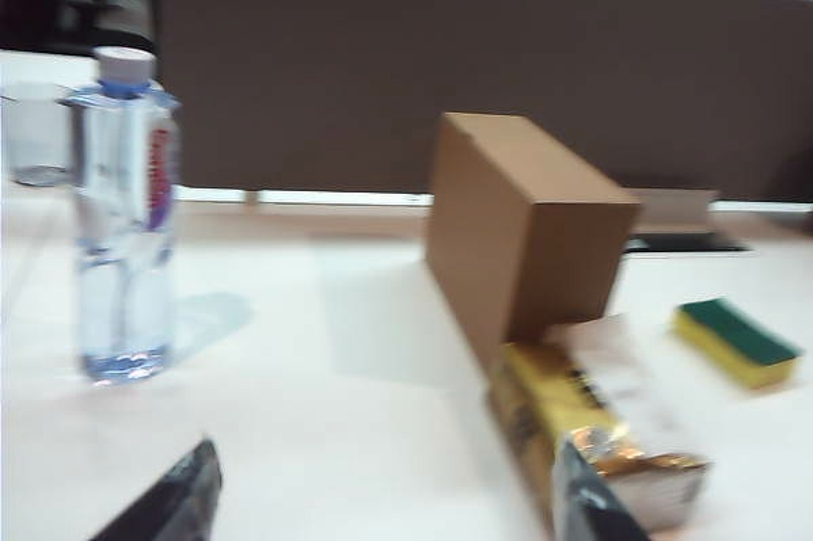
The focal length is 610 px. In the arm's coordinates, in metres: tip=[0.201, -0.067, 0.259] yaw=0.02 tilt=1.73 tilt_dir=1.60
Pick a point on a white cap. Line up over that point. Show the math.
White cap: at (122, 65)
Where the gripper would land: below the picture
Gap right in the picture ≈ -0.188 m
Gap up in the picture ≈ 0.306 m
Picture right, in the arm's axes = (cos(yaw), sin(yaw)) = (cos(0.02), sin(0.02)) = (1.000, 0.020)
Picture up, in the arm's axes = (-sin(yaw), cos(yaw)) = (-0.020, 1.000)
Move = gap right × picture right + gap up × picture up = -0.188 × (1.000, 0.020) + 0.306 × (-0.020, 1.000) = (-0.194, 0.302) m
New position = tip + move = (0.201, -0.067) + (-0.194, 0.302) = (0.007, 0.235) m
Length of the move = √((-0.194)² + 0.302²) = 0.359 m
Lined up already (within 0.02 m)? 0.359 ≥ 0.02, so no
